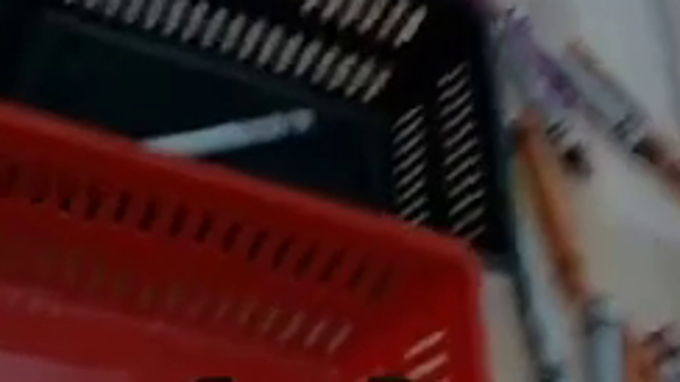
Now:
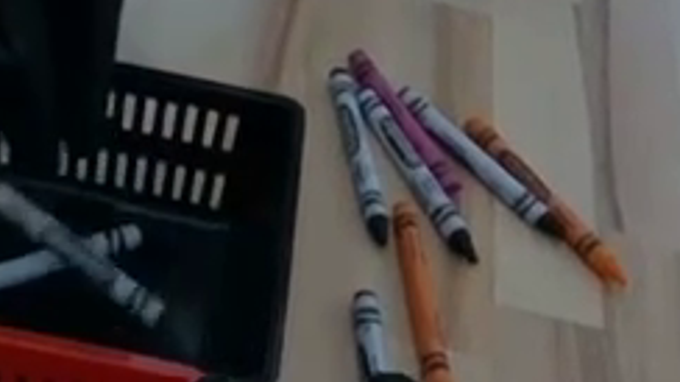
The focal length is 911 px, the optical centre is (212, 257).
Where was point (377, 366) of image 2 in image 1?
[529, 264]
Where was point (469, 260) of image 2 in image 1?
[583, 175]
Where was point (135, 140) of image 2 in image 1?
[313, 23]
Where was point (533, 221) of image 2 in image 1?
[633, 144]
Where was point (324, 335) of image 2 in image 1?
hidden
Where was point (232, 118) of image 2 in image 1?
[420, 8]
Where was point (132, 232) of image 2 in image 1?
[302, 117]
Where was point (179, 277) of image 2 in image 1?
[342, 164]
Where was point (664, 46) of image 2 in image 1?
out of view
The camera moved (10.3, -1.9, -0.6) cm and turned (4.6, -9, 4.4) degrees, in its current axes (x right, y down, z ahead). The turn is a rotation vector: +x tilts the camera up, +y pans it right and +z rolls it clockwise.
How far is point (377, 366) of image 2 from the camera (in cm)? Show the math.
Same point in image 1: (529, 264)
Lens distortion: small
Without the rotation = (529, 264) rotated by (-4.6, 9, -4.4) degrees = (704, 309)
Disparity in x = 704 - 377 = 327 px
Pixels from centre = 704 - 212 = 492 px
Depth = (focal length · move right - pixels from centre · move ahead) / disparity = (911 · 10.3 - 492 · (-0.6)) / 327 = (9383.3 - (-295.2)) / 327 = 9678.5 / 327 = 29.6 cm
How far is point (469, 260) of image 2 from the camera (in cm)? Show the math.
Same point in image 1: (583, 175)
Lens distortion: small
Without the rotation = (583, 175) rotated by (-4.6, 9, -4.4) degrees = (755, 209)
Disparity in x = 755 - 469 = 286 px
Pixels from centre = 755 - 212 = 543 px
Depth = (focal length · move right - pixels from centre · move ahead) / disparity = (911 · 10.3 - 543 · (-0.6)) / 286 = (9383.3 - (-325.8)) / 286 = 9709.1 / 286 = 33.9 cm
